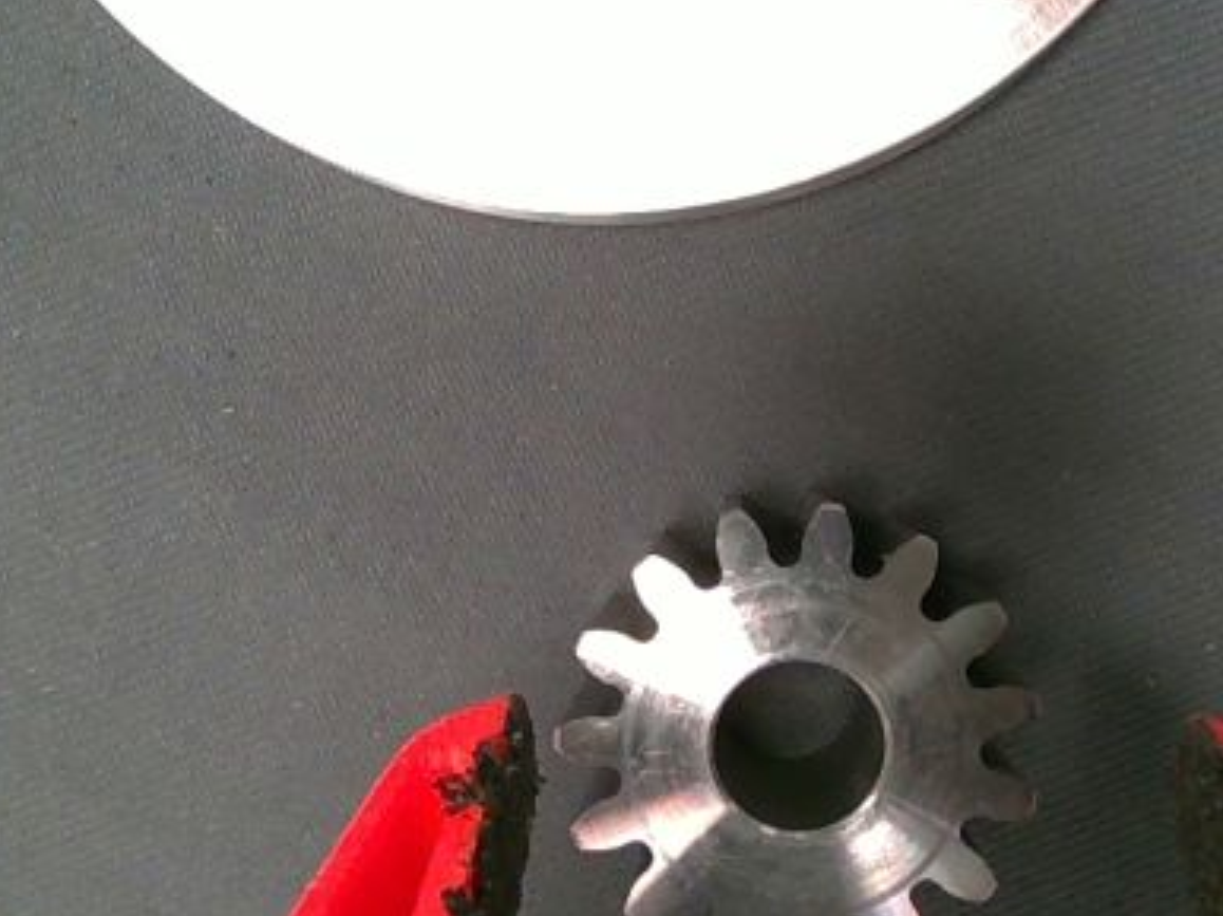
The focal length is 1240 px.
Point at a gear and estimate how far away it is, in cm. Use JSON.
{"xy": [765, 870], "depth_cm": 10.6}
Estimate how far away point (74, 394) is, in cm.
13.0
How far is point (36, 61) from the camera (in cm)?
12.9
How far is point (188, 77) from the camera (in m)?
0.126
